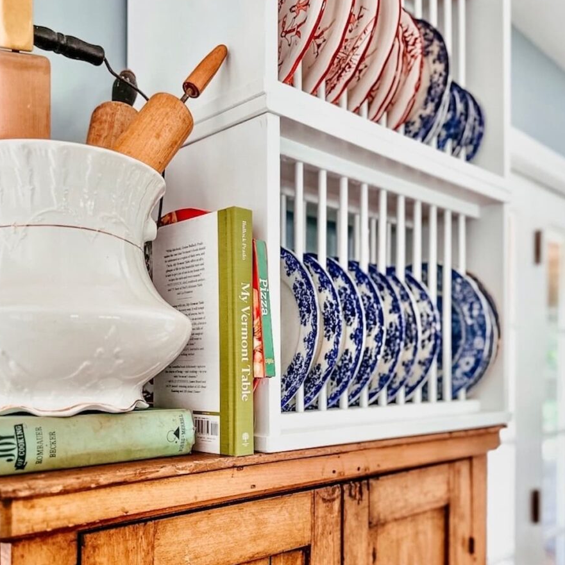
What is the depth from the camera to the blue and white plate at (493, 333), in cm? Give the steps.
Edge pixels: (468, 273), (469, 390)
Actual size across the line of sight ≈ 21.5 cm
Apparent size = sqrt((469 - 468)^2 + (390 - 273)^2) = 117 px
Focal length ≈ 720 px
Depth = focal length * actual size / apparent size = 720 * 21.5 / 117 = 132.3 cm
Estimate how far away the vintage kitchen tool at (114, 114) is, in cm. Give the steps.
Edge pixels: (134, 75), (87, 144)
Actual size across the line of sight ≈ 10.7 cm
Apparent size = sqrt((134 - 87)^2 + (144 - 75)^2) = 83 px
Depth = focal length * actual size / apparent size = 720 * 10.7 / 83 = 92.8 cm
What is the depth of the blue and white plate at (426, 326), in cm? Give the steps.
Edge pixels: (408, 270), (408, 398)
Actual size across the line of sight ≈ 21.5 cm
Apparent size = 398 - 270 = 128 px
Depth = focal length * actual size / apparent size = 720 * 21.5 / 128 = 120.9 cm
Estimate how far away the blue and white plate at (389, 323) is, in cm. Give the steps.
Edge pixels: (351, 261), (371, 403)
Actual size across the line of sight ≈ 22.6 cm
Apparent size = sqrt((371 - 351)^2 + (403 - 261)^2) = 143 px
Depth = focal length * actual size / apparent size = 720 * 22.6 / 143 = 113.8 cm
